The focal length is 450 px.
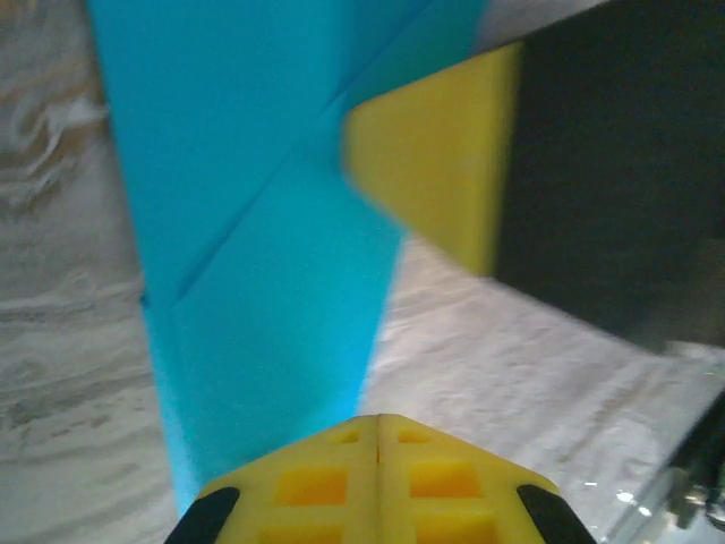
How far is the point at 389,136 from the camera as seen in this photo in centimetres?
8.1

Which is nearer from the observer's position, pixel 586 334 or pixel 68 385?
pixel 68 385

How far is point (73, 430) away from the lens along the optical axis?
0.078 m

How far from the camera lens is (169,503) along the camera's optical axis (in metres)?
0.092

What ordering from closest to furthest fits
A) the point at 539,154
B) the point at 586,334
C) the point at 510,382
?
the point at 539,154, the point at 510,382, the point at 586,334

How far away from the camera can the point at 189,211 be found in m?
0.081

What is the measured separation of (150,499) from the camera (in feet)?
0.293

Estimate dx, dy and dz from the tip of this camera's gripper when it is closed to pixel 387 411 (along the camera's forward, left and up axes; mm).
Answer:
(30, -4, -4)

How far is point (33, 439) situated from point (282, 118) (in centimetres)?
7.2

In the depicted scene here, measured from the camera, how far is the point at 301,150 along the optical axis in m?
0.091

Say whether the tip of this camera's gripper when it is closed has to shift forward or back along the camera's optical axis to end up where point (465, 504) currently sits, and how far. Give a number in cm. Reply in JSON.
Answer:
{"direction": "back", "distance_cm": 3.4}

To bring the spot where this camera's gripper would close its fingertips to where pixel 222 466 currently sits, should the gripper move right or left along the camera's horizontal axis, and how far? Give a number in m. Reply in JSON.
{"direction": "left", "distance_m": 0.033}

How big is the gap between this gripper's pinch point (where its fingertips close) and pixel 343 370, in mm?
22

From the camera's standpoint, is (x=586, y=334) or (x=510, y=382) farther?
(x=586, y=334)

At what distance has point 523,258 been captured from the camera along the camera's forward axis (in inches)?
2.72

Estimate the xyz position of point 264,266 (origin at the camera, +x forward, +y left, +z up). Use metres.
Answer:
(0.092, 0.021, 0.001)

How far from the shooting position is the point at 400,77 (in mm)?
100

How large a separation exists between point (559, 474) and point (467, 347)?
0.339 feet

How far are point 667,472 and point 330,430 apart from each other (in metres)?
0.306

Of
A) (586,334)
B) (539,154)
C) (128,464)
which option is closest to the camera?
(539,154)

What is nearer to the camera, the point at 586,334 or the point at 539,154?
the point at 539,154

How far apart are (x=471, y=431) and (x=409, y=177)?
10.3 cm

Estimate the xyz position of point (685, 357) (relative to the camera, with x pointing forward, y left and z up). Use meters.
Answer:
(0.256, -0.185, -0.049)

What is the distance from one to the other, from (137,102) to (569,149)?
0.067 m

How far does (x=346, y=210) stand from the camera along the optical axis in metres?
0.100

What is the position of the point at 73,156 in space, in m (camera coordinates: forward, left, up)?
(0.069, 0.046, 0.018)

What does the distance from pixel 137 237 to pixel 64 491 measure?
1.90 inches
